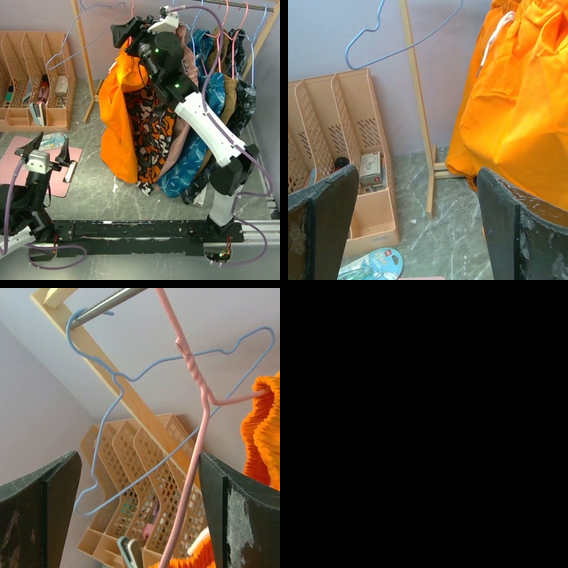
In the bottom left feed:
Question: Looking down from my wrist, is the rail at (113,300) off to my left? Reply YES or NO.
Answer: YES

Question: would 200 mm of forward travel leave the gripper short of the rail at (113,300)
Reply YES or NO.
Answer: NO

